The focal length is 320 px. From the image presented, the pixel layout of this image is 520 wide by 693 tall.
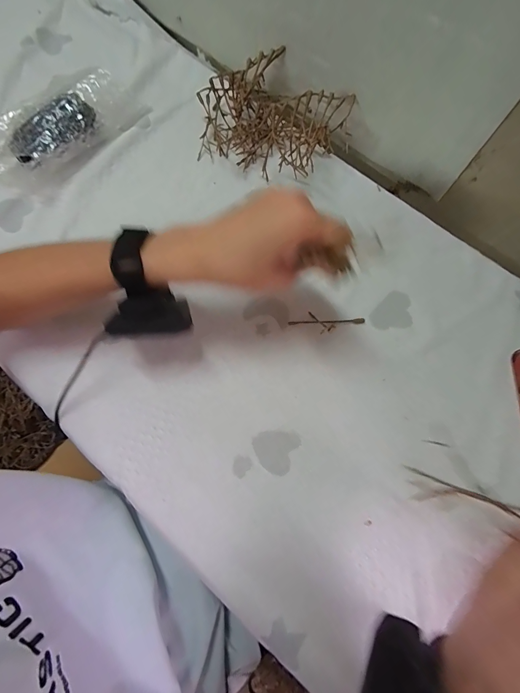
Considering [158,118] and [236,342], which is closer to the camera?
[236,342]

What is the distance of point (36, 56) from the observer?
44.7 cm

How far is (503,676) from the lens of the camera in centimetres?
17.0

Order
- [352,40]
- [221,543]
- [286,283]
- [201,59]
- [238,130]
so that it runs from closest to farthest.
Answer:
[286,283] < [221,543] < [352,40] < [238,130] < [201,59]

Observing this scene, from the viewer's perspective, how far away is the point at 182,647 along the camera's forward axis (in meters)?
0.333

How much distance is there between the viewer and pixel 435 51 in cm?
29.6

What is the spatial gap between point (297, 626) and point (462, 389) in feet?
0.897

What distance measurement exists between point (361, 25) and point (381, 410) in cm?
39.1

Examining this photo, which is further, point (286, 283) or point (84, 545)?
point (84, 545)

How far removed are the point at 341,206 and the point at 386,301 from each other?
5.15 inches

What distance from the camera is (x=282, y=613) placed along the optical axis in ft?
0.902

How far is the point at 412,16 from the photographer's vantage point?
283 mm

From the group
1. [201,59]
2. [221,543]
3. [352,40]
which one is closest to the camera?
[221,543]

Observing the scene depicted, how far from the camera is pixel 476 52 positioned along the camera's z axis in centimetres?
28.4

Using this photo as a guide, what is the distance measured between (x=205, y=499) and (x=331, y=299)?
0.245m

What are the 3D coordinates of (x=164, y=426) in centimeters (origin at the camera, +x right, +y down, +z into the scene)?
(-9.7, 8.1, 32.0)

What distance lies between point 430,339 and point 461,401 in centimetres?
7.1

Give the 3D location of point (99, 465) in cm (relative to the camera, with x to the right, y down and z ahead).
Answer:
(-15.8, 11.8, 31.1)

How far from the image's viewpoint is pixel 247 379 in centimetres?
33.3

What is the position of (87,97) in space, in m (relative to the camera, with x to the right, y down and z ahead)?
(-0.207, -0.301, 0.381)

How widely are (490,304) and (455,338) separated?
0.202ft

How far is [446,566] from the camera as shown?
0.289 metres

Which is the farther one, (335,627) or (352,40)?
(352,40)
